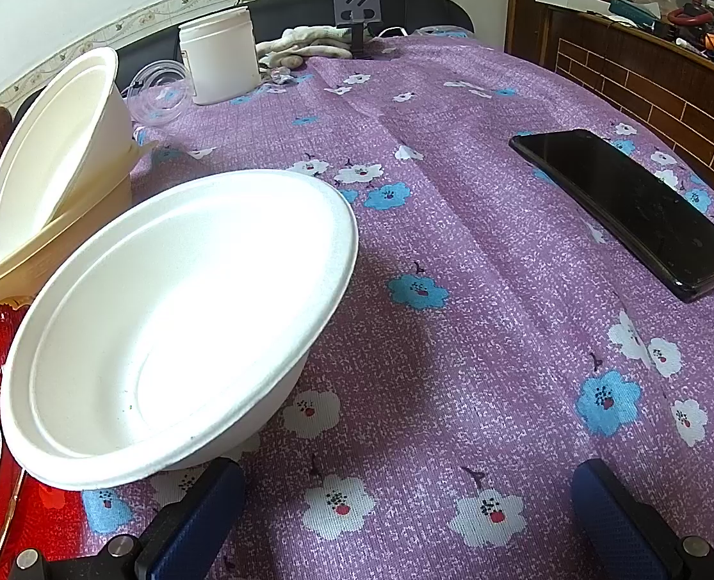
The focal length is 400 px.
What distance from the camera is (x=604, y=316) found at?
118 mm

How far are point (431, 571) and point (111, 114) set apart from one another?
239 mm

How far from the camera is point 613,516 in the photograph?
0.216 ft

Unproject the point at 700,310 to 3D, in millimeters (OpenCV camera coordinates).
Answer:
(157, 3, 130)

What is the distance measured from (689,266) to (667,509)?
12.8 centimetres

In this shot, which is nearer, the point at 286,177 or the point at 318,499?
the point at 318,499

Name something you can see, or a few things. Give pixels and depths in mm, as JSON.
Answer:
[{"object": "black phone", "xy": [626, 213], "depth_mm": 174}, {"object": "white jar", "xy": [219, 56], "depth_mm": 364}, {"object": "table", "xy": [448, 321], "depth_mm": 145}, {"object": "phone stand", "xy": [358, 15], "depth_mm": 425}, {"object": "white bowl", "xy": [177, 321], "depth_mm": 154}]

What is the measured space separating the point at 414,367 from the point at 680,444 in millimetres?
95

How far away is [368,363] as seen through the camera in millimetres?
136

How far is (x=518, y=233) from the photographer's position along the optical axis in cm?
17.3

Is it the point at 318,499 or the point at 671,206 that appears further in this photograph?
the point at 671,206

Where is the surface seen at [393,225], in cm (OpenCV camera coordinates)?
(1.7, -3.1, 19.0)

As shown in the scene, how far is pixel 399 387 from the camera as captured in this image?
127mm

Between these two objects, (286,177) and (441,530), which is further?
(286,177)

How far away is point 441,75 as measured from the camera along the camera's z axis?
0.359 metres

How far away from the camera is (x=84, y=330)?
0.131m

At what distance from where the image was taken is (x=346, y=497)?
0.337 feet

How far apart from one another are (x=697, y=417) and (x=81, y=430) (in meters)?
0.214
